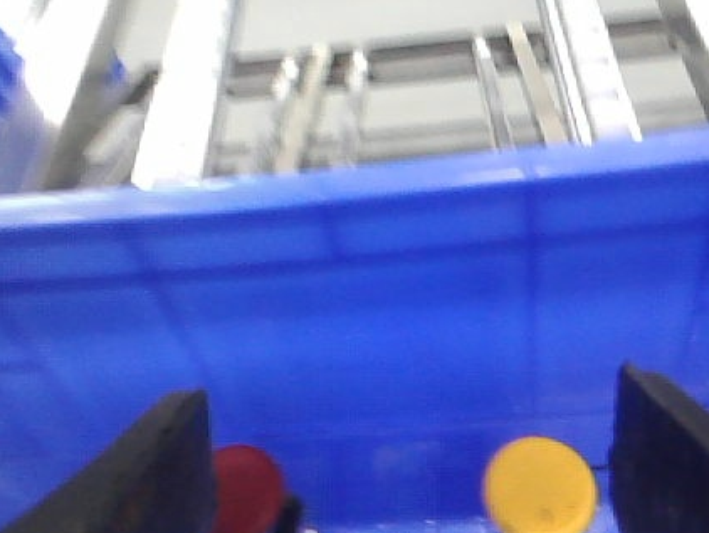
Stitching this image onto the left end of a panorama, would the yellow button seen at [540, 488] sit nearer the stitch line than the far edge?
yes
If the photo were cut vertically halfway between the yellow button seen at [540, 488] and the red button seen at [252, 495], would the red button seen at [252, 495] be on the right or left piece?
left
